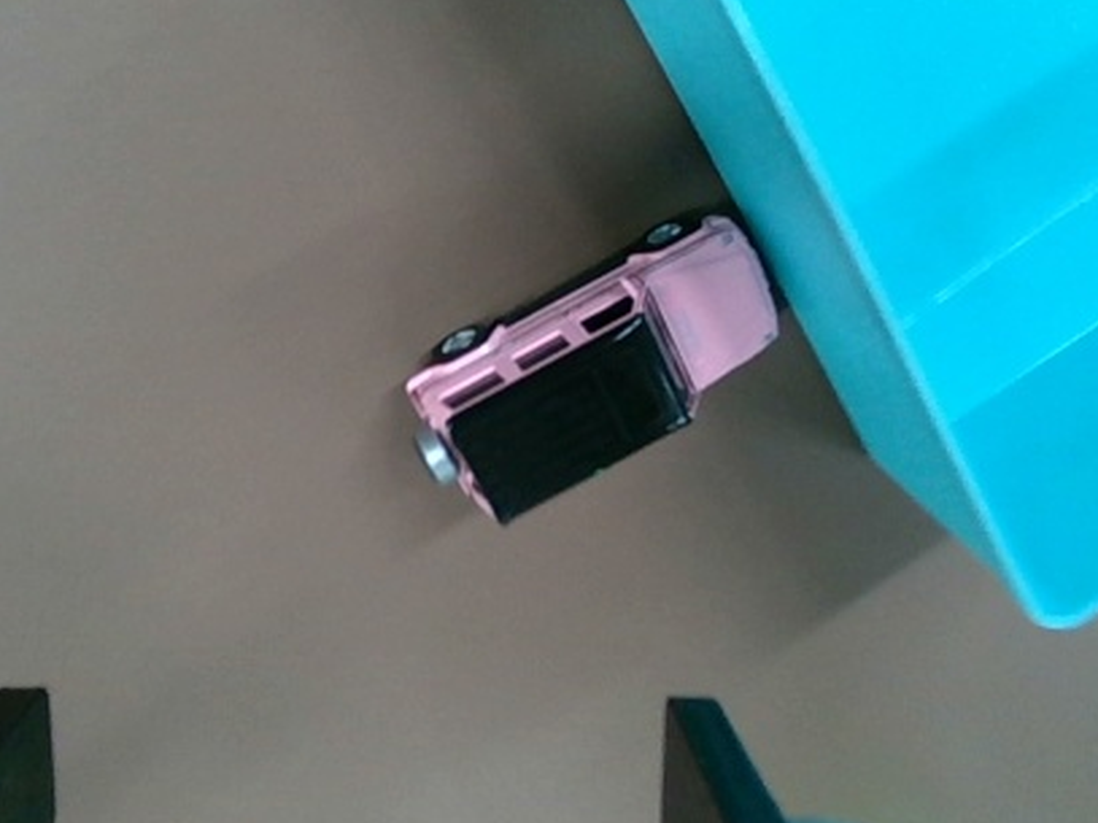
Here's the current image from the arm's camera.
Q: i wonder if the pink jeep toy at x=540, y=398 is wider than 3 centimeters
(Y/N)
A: Y.
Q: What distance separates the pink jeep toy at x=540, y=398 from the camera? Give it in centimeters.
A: Roughly 32.3 centimeters.
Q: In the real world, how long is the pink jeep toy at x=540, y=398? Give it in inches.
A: Maybe 5.1 inches.
